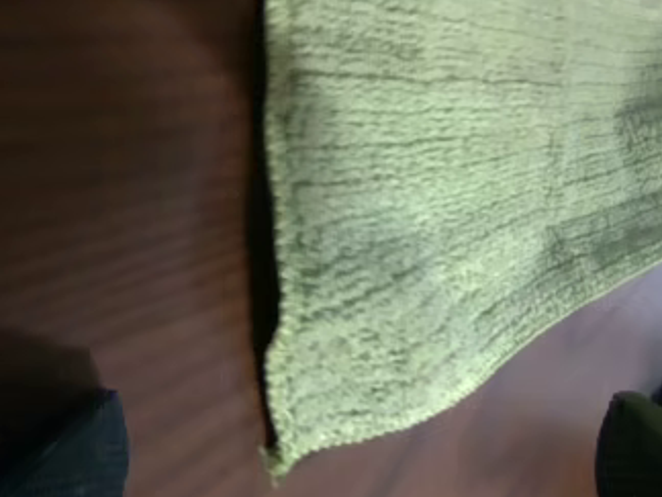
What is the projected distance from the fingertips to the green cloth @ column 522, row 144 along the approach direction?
About 12.8 cm, forward only.
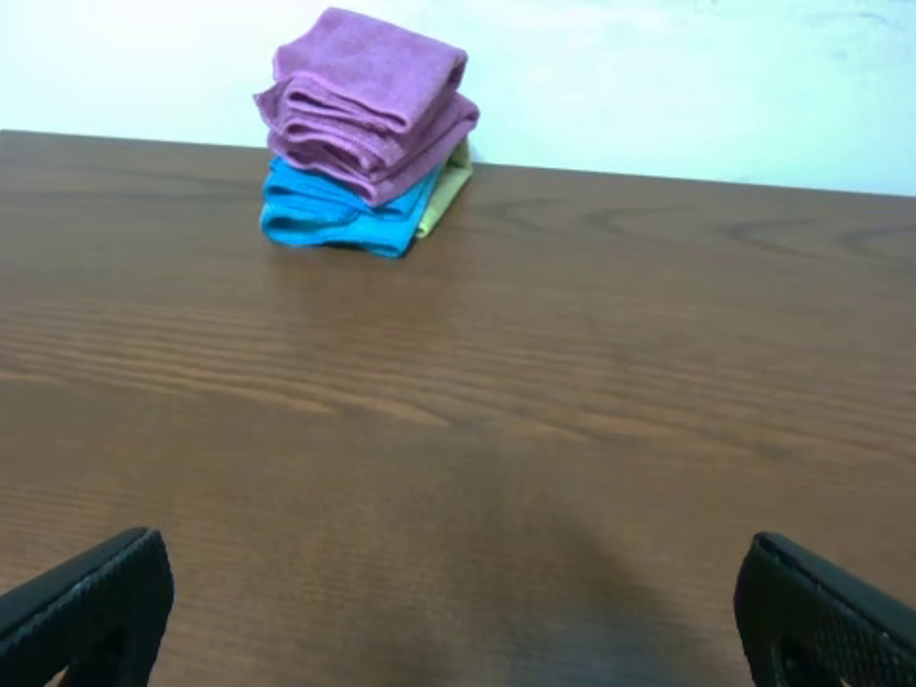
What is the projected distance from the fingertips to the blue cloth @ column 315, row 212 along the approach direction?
About 37.6 cm, forward only.
